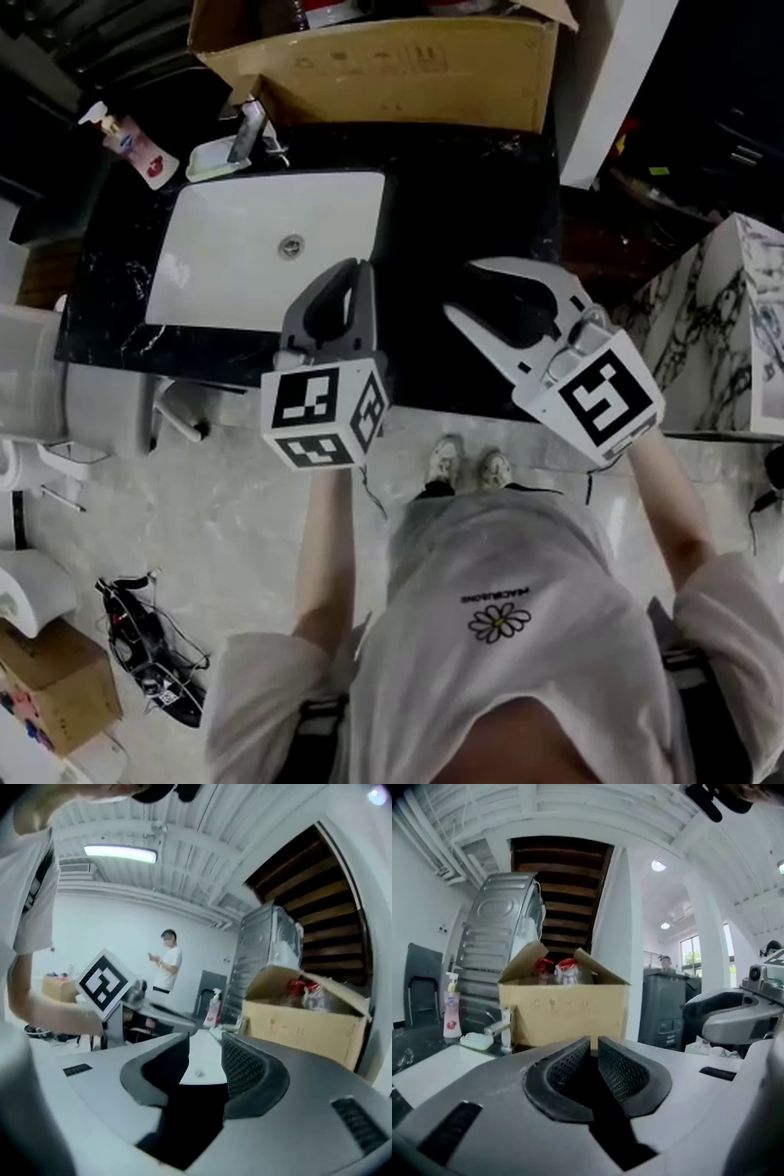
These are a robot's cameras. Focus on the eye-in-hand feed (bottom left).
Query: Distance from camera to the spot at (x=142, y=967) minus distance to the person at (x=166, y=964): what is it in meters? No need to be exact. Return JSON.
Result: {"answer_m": 0.7}
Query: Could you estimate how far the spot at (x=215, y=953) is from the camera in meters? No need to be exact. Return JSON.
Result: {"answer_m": 2.7}
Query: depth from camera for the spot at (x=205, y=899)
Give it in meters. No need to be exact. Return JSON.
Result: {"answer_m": 2.2}
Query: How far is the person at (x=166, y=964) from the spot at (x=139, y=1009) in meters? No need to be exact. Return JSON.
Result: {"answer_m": 1.5}
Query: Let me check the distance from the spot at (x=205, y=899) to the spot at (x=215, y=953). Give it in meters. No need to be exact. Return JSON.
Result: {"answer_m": 1.2}
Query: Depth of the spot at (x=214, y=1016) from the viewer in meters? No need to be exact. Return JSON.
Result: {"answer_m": 0.8}
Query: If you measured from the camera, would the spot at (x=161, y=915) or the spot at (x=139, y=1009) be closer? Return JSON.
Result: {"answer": "spot at (x=139, y=1009)"}
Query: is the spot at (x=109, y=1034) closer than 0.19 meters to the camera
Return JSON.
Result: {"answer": true}
